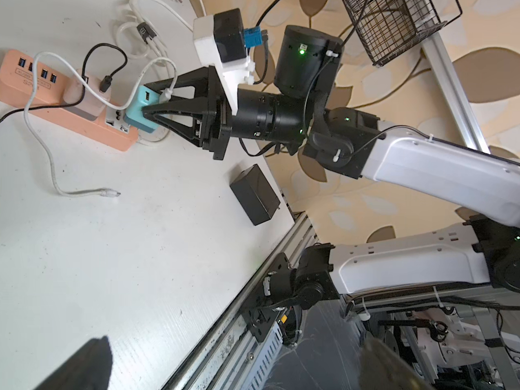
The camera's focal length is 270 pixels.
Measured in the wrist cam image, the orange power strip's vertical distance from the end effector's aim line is 2.1 in up.
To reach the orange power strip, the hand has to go left.
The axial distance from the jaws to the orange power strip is 9.9 in.
